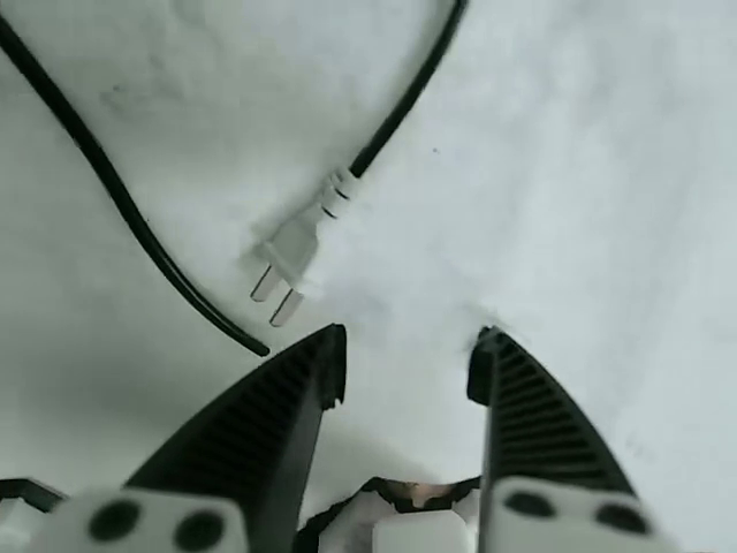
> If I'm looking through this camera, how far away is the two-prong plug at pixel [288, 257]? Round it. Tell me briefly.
Estimated at 17cm.
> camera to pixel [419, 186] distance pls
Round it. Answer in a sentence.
It's 16cm away.
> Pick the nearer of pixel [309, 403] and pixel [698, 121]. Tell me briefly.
Closer: pixel [309, 403]
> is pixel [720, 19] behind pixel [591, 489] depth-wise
Yes.
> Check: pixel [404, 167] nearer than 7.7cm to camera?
No.
